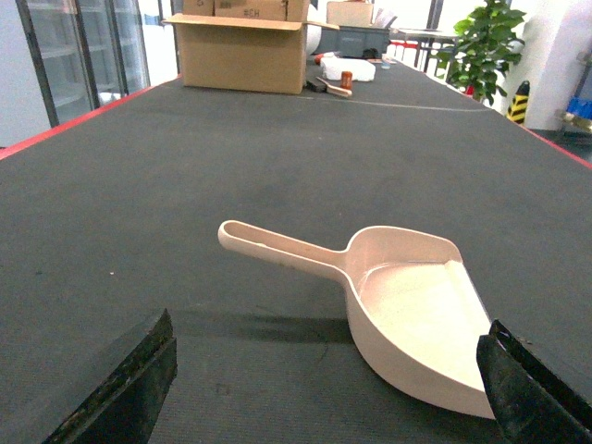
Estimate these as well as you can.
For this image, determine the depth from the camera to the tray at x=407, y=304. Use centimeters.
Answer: 40.6 cm
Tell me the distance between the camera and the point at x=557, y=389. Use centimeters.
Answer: 7.5 cm
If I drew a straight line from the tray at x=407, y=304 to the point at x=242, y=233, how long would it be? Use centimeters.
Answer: 19.5 cm
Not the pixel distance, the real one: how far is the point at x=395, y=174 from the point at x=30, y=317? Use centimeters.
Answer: 65.6 cm
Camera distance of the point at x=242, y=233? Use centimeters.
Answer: 35.4 cm
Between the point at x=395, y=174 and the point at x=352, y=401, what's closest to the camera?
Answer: The point at x=352, y=401
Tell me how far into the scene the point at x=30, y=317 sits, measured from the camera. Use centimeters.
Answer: 37.2 cm
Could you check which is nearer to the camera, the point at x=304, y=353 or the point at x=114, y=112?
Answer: The point at x=304, y=353
